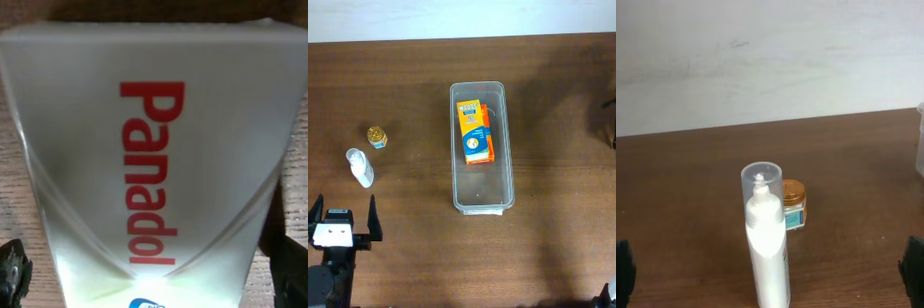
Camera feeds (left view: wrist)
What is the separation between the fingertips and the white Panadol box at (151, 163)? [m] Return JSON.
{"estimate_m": 0.053}

